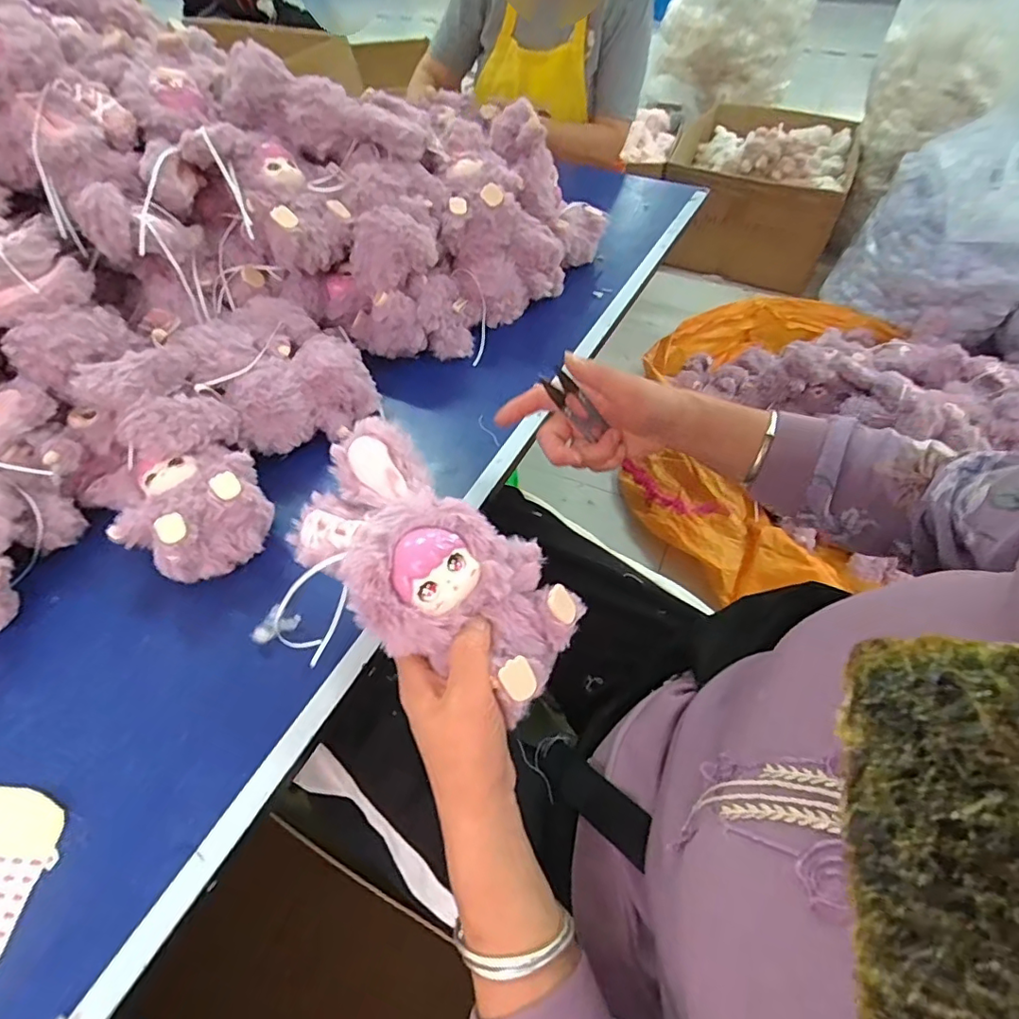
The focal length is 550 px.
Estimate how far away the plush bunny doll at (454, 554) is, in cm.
37.0
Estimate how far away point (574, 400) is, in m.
0.443
